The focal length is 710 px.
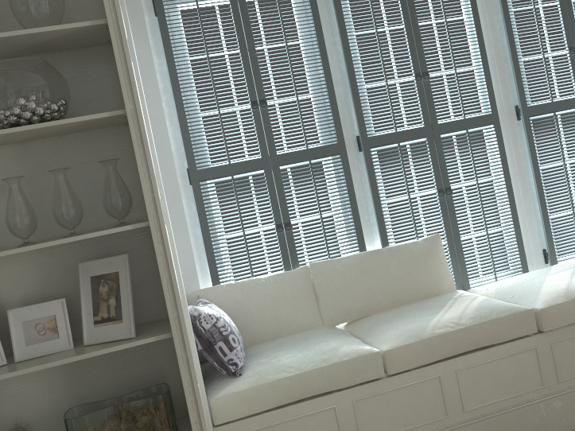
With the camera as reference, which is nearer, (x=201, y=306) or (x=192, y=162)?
(x=201, y=306)

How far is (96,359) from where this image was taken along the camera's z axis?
2852 millimetres

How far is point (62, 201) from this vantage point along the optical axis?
2.63m

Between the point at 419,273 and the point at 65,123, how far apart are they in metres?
2.08

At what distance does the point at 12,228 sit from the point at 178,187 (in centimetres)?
121

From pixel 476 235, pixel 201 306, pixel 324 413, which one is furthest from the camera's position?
pixel 476 235

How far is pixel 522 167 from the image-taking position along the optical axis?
13.6ft

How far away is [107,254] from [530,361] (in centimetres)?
198

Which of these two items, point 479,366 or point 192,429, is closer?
point 192,429

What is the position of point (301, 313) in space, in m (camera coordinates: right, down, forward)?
(0.07, 0.51, 3.69)

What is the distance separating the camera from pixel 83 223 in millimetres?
2832

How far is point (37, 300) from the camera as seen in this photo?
2.80 meters

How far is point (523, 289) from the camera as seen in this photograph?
3613mm

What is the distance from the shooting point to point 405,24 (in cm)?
393

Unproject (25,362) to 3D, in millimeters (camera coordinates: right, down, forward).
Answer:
(-937, 523, 2608)

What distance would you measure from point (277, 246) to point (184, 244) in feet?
1.62

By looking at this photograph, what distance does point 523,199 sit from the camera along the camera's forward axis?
416 centimetres

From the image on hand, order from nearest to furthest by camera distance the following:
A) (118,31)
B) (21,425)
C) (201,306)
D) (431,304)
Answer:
(118,31) → (21,425) → (201,306) → (431,304)

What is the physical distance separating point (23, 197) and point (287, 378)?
4.26 feet

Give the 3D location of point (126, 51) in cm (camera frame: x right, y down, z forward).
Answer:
(-56, -58, 248)

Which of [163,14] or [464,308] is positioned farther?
[163,14]

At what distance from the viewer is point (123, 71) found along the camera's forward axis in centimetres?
249

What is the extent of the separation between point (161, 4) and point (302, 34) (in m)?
0.77
